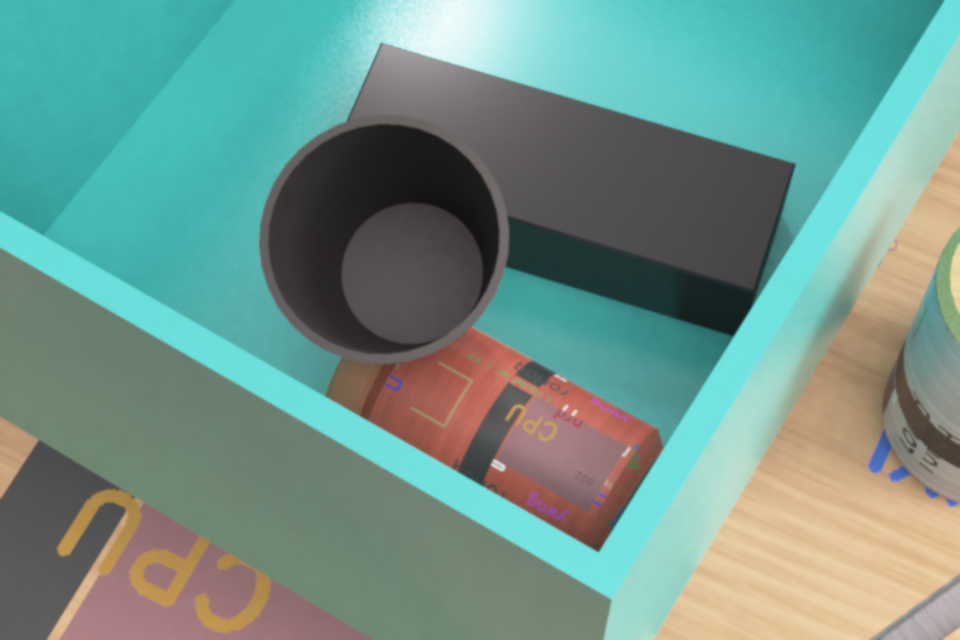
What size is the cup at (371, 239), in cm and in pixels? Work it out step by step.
Actual size: about 8.0 cm
Edge pixels: (259, 239), (508, 239)
Size in the image = 508 - 259 = 249 px
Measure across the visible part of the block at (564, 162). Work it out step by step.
Actual size: about 7.0 cm
Edge pixels: (532, 274), (583, 102)
Size in the image = sqrt((583 - 532)^2 + (274 - 102)^2) = 179 px
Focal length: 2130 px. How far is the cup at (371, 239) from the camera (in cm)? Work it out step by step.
Distance = focal length * actual size / size in the image = 2130 * 8.0 / 249 = 68.4 cm
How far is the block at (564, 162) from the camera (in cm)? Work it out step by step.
Distance = focal length * actual size / size in the image = 2130 * 7.0 / 179 = 83.3 cm
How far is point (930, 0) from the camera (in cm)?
90.8
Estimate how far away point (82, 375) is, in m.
0.715
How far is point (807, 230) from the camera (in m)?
0.662
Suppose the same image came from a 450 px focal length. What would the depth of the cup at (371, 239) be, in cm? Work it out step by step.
Distance = focal length * actual size / size in the image = 450 * 8.0 / 249 = 14.5 cm
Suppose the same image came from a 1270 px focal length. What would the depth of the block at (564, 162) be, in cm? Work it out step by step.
Distance = focal length * actual size / size in the image = 1270 * 7.0 / 179 = 49.7 cm
